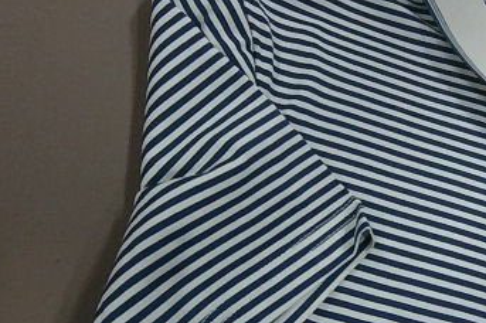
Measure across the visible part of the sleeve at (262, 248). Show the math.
Real size ≈ 10.1 cm
Edges: (129, 222), (351, 266)
Size in the image = √((351 - 129)² + (266 - 222)²) = 226 px
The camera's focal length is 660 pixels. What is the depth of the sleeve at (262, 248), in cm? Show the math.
Depth = focal length · real size / size in the image = 660 · 10.1 / 226 = 29.5 cm
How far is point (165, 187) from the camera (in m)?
0.282
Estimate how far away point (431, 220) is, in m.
0.329
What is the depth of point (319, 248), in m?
0.299
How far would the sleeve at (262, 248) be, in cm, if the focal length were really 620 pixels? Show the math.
Depth = focal length · real size / size in the image = 620 · 10.1 / 226 = 27.7 cm
